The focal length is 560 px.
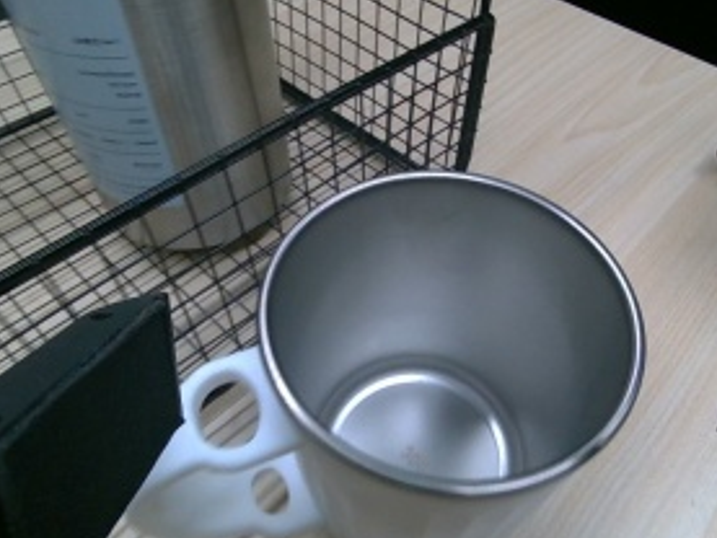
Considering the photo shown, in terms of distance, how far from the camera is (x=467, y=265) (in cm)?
16.8

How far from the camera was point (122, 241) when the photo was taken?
0.888 ft

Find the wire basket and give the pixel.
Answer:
(6, 231)

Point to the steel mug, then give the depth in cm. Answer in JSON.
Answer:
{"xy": [451, 376], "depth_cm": 19.9}

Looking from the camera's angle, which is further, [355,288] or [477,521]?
[355,288]

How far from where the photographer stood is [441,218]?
0.158 metres

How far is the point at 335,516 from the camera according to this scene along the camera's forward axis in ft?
0.488

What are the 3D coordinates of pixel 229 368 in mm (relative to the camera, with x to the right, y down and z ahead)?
(-29, 23, 130)

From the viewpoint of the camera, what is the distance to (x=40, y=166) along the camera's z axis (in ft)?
0.991

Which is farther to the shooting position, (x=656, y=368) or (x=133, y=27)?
(x=656, y=368)

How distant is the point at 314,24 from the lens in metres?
0.395

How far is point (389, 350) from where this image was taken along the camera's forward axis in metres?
0.196

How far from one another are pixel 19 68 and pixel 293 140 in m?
0.190

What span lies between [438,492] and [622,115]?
0.309 m

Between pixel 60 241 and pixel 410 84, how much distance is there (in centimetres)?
27.0

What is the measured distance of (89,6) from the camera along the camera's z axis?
0.170m

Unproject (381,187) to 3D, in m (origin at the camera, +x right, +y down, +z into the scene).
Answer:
(0.006, -0.021, 0.147)

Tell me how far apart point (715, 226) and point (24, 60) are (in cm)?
42.0

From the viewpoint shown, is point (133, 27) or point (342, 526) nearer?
point (342, 526)
